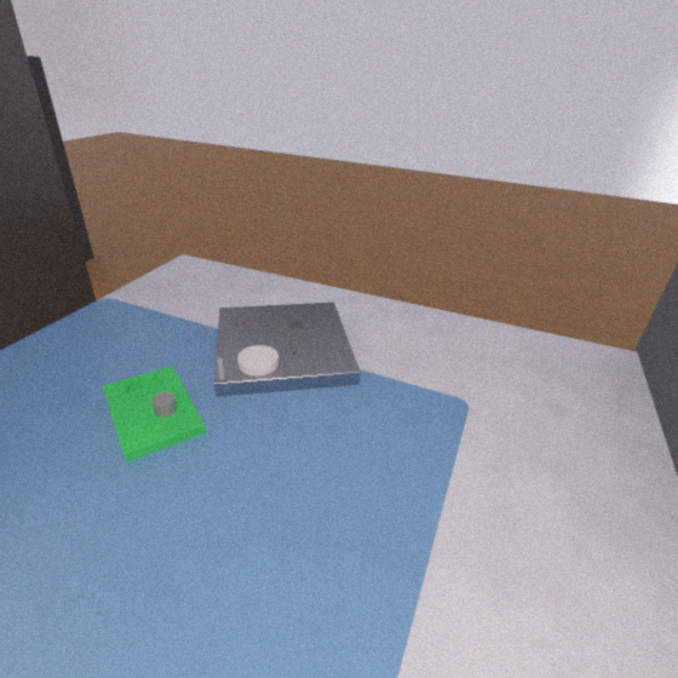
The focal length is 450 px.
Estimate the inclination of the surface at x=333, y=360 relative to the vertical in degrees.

90°

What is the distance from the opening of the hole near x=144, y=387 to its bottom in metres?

0.004 meters

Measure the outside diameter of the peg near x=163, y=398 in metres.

0.022 meters

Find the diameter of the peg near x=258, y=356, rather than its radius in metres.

0.046 meters

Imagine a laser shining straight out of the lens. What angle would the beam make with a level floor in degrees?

33°

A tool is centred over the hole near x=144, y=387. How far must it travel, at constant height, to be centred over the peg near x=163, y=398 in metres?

0.048 meters

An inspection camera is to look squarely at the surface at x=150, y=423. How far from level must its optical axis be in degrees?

90°

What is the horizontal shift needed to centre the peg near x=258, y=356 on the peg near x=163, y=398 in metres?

0.113 meters

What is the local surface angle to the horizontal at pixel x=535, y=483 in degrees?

0°

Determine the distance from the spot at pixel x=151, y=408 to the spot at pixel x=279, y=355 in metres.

0.152 meters

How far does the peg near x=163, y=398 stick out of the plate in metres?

0.015 meters

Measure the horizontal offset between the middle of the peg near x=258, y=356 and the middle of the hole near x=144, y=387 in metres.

0.125 meters

